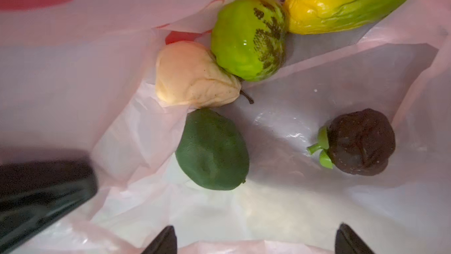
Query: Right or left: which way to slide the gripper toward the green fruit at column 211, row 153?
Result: left
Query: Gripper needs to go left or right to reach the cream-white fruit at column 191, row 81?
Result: left
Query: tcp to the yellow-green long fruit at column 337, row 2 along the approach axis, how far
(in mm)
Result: 155
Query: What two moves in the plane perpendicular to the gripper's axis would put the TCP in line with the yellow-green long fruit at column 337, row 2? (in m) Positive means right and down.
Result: (0.077, -0.080)
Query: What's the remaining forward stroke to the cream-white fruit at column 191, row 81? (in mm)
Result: 141
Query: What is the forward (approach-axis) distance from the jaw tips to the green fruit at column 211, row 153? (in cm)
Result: 10.4
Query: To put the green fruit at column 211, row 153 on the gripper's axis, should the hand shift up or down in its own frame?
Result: down
